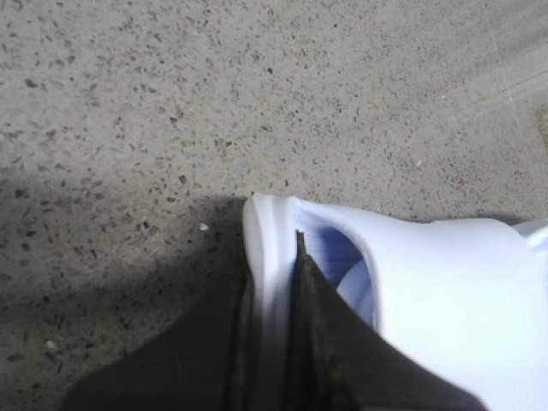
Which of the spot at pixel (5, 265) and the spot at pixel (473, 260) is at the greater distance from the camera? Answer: The spot at pixel (473, 260).
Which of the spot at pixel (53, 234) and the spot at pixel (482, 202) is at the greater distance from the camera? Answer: The spot at pixel (482, 202).
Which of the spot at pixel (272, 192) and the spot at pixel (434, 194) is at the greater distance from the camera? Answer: The spot at pixel (434, 194).
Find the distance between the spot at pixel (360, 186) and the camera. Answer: 205 mm.
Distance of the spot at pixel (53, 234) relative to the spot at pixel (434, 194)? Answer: 198 mm.
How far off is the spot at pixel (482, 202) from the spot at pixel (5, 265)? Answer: 263 mm.
